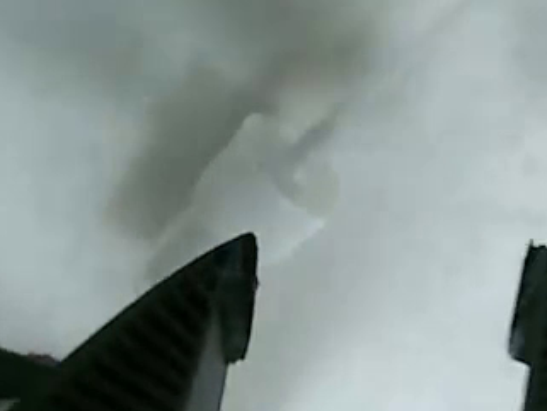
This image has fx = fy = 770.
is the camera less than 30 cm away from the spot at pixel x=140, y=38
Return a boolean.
true

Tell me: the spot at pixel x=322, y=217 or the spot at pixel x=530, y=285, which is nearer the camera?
spot at pixel x=530, y=285

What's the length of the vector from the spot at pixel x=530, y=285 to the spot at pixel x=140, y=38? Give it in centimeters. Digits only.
8.2

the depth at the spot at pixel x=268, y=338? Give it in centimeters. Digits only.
17.6

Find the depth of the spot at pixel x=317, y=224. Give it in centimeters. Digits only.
15.9

